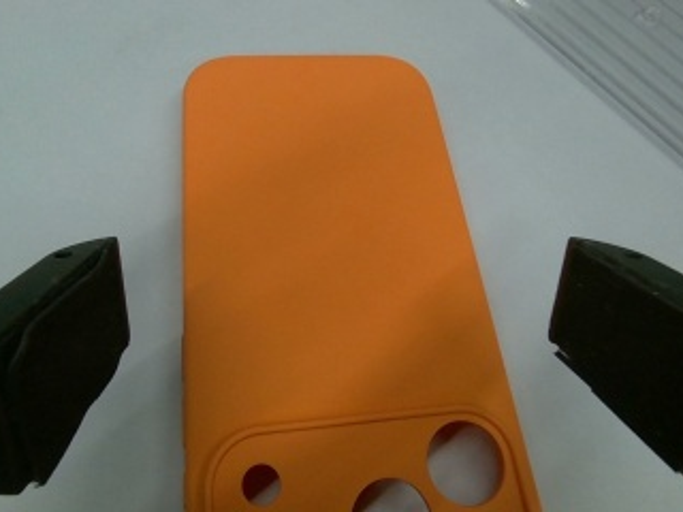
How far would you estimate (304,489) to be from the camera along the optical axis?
9.4 cm

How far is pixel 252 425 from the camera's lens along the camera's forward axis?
0.098 meters

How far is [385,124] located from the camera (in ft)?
0.449

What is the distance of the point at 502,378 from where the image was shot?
0.366ft

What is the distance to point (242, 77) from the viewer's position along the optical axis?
0.444 ft

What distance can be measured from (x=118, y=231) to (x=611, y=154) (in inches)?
6.27

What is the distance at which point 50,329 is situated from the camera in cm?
6.2

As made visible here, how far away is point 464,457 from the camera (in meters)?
0.115

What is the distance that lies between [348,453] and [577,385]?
6.8 centimetres

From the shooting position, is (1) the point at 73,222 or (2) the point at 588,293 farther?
(1) the point at 73,222

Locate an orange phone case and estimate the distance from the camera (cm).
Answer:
[327,265], 11.6 cm

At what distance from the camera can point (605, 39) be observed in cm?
18.1

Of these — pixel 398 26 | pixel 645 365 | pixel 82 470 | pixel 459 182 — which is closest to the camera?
pixel 645 365

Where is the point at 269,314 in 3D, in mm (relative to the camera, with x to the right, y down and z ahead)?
(-17, 14, 109)

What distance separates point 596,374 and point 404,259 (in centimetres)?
5.0

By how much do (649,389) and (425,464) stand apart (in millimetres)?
45

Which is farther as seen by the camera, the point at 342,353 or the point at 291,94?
the point at 291,94

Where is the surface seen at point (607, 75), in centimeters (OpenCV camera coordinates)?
(9.6, -6.6, 17.5)
